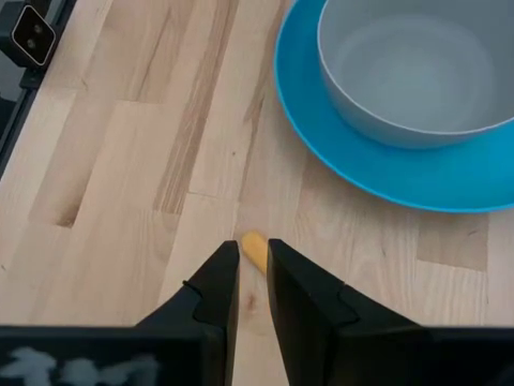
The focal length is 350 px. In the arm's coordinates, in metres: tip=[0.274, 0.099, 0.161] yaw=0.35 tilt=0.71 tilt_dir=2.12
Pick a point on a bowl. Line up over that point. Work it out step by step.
Bowl: pixel (441, 68)
Where the gripper would land: (269, 289)
Error right in the image ≈ 0.152 m
Error up in the image ≈ 0.178 m
Image right, in the arm's axes = (cos(yaw), sin(yaw)) = (cos(0.35), sin(0.35)) = (0.939, 0.343)
Image up, in the arm's axes = (-sin(yaw), cos(yaw)) = (-0.343, 0.939)
Move = error right × image right + error up × image up = 0.152 × (0.939, 0.343) + 0.178 × (-0.343, 0.939) = (0.082, 0.219) m
Goal = tip + move = (0.274, 0.099) + (0.082, 0.219) = (0.356, 0.318) m
Length of the move = √(0.082² + 0.219²) = 0.234 m
Lined up to begin with (within 0.02 m)? 0.234 ≥ 0.02, so no
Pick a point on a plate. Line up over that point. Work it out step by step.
Plate: pixel (490, 173)
Where the gripper would land: (269, 289)
Error right in the image ≈ 0.167 m
Error up in the image ≈ 0.081 m
Image right, in the arm's axes = (cos(yaw), sin(yaw)) = (cos(0.35), sin(0.35)) = (0.939, 0.343)
Image up, in the arm's axes = (-sin(yaw), cos(yaw)) = (-0.343, 0.939)
Move = error right × image right + error up × image up = 0.167 × (0.939, 0.343) + 0.081 × (-0.343, 0.939) = (0.129, 0.133) m
Goal = tip + move = (0.274, 0.099) + (0.129, 0.133) = (0.403, 0.232) m
Length of the move = √(0.129² + 0.133²) = 0.185 m
Lined up to begin with (within 0.02 m)? 0.185 ≥ 0.02, so no
